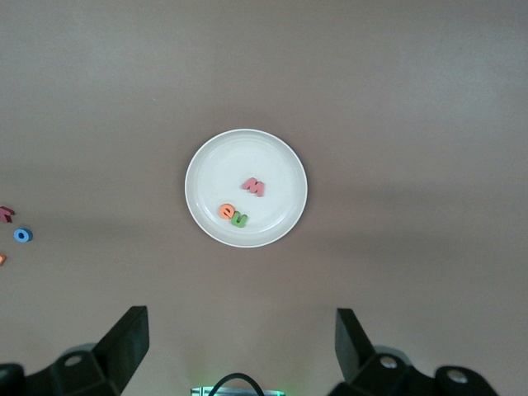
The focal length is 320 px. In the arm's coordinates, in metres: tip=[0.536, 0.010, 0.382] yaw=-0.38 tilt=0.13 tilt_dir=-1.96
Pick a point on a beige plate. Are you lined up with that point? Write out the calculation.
Beige plate: at (212, 169)
Where the gripper would land: (257, 179)
Gap right in the picture ≈ -0.073 m
Gap up in the picture ≈ 0.019 m
Picture right, in the arm's axes = (cos(yaw), sin(yaw)) = (cos(-0.38), sin(-0.38)) = (0.929, -0.371)
Picture up, in the arm's axes = (-sin(yaw), cos(yaw)) = (0.371, 0.929)
Move = gap right * picture right + gap up * picture up = -0.073 * (0.929, -0.371) + 0.019 * (0.371, 0.929) = (-0.061, 0.045) m
Goal = tip + move = (0.536, 0.010) + (-0.061, 0.045) = (0.475, 0.055) m
Length of the move = sqrt((-0.061)^2 + 0.045^2) = 0.076 m
Lined up (within 0.02 m)? 0.076 >= 0.02, so no
